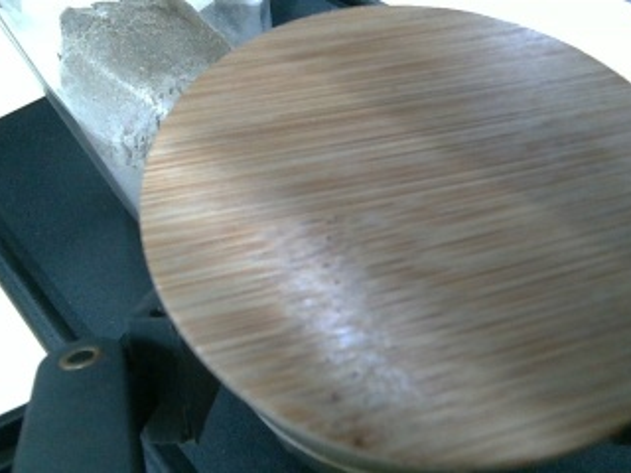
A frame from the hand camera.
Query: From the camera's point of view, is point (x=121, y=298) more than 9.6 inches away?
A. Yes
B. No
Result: B
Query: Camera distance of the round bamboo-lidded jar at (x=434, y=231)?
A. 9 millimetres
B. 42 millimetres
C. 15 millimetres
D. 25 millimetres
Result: B
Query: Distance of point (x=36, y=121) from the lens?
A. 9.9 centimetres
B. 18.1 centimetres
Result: B
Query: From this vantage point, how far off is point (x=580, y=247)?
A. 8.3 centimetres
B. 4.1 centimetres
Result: B
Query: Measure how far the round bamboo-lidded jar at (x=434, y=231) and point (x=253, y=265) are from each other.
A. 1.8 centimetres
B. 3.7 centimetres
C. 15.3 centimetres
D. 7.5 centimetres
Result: A
